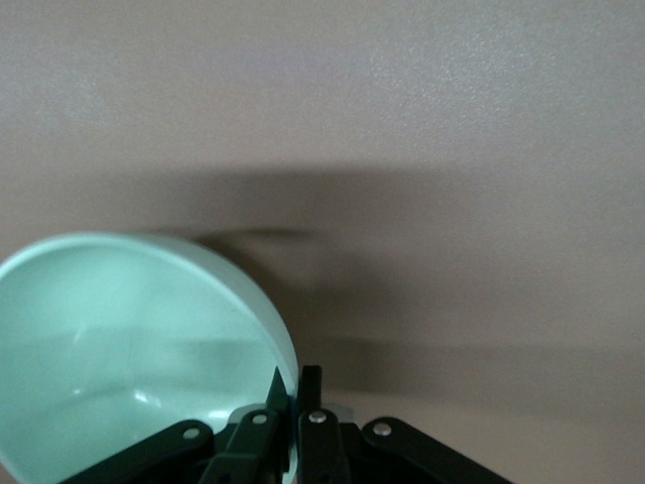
depth of pixel x=309, y=351 (inches) = 7.5
sage-green bowl (x, y) = x=131, y=343
pixel x=63, y=440 z distance from camera (inches) = 6.5
